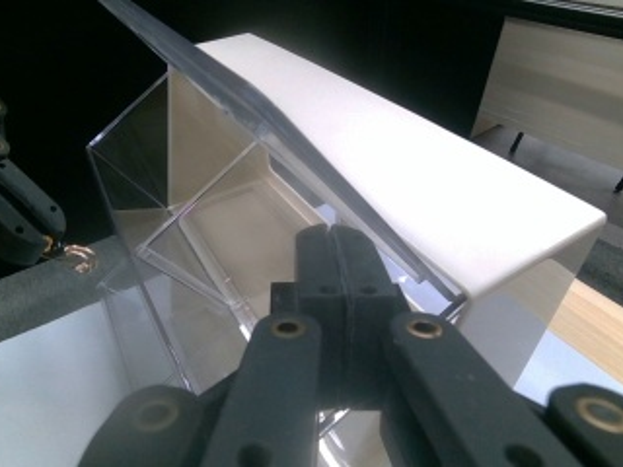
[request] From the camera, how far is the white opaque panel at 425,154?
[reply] 17.4 centimeters
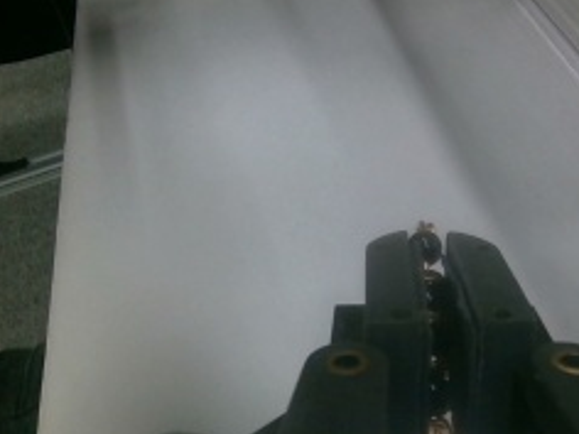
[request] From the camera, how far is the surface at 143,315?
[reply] 16.8 centimeters
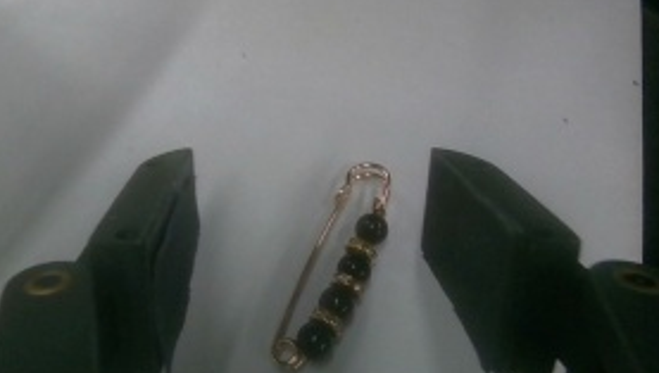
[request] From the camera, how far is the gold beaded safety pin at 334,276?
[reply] 12.5 centimeters
